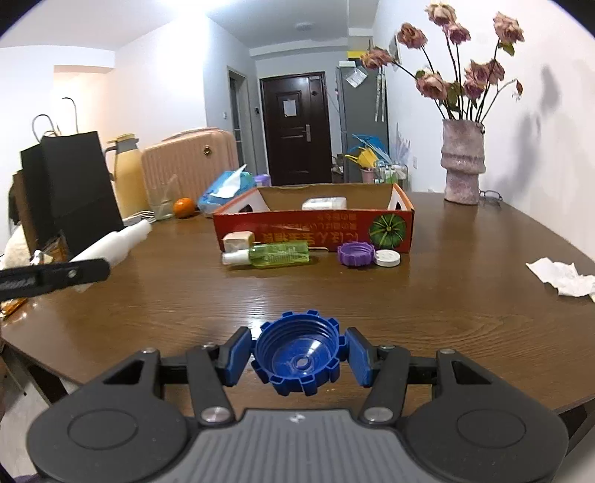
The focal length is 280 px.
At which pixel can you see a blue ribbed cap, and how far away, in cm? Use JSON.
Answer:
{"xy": [298, 357], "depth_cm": 13.7}

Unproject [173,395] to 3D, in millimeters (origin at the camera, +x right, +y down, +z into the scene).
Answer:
(-107, 108, 202)

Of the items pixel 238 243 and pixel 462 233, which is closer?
pixel 238 243

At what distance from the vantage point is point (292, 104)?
13.983 ft

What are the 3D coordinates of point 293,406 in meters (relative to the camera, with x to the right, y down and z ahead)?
(-0.004, 0.106, 0.194)

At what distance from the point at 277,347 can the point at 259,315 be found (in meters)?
0.17

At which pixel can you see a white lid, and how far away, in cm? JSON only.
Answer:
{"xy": [387, 258], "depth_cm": 38.3}

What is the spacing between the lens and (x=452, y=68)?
898 mm

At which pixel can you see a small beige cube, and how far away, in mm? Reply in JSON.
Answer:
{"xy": [239, 240], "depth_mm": 421}

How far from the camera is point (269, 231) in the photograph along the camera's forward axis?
17.31 inches

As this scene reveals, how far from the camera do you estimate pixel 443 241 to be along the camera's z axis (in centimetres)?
44.2

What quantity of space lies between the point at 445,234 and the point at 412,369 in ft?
1.50

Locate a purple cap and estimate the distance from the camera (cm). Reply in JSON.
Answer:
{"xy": [356, 254], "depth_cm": 38.6}

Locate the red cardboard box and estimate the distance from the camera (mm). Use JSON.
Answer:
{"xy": [316, 230], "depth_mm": 423}

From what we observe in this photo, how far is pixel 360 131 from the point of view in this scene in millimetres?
2848

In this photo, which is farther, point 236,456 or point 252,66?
point 252,66

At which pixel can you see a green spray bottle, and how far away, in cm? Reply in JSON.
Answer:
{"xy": [275, 255], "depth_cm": 39.9}

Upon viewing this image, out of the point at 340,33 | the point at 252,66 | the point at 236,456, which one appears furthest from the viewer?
the point at 252,66

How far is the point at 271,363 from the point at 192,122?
3.16 meters

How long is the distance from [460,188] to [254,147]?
4195mm

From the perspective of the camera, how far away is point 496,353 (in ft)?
0.68

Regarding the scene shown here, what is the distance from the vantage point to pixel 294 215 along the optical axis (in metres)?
0.42

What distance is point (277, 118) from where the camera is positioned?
14.480 ft
